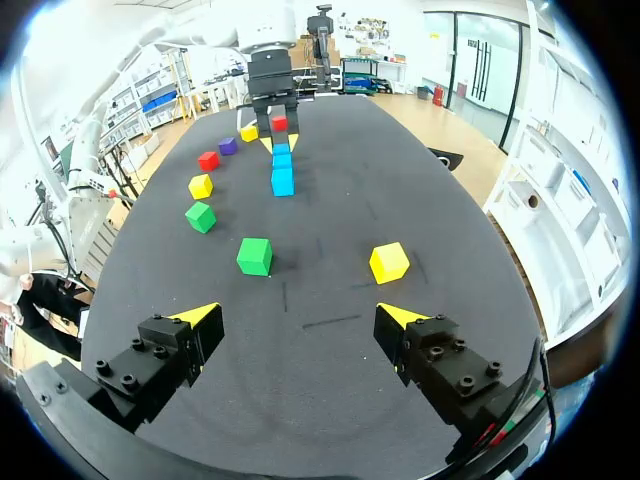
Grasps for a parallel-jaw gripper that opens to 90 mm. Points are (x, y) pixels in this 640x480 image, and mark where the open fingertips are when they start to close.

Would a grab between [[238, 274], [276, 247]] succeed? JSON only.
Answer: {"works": true}

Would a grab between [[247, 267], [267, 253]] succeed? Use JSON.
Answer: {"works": false, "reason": "too_narrow"}

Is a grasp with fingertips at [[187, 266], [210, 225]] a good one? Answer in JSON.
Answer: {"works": false, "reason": "finger_hits_object"}

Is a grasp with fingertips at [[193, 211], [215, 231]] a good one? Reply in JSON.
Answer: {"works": true}

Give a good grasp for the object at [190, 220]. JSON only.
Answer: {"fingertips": [[189, 239], [212, 205]]}

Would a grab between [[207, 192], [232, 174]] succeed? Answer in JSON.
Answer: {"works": false, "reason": "finger_hits_object"}

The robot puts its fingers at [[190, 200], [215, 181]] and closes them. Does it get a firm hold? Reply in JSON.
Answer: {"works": true}

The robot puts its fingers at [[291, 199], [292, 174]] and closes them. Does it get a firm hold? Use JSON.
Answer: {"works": true}

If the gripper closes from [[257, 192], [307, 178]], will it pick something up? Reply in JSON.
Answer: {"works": true}

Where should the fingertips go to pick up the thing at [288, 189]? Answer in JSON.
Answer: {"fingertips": [[267, 187], [301, 185]]}

